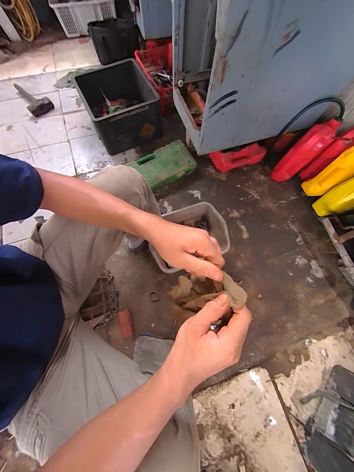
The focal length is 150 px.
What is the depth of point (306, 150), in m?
0.742
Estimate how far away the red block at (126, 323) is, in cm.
66.5
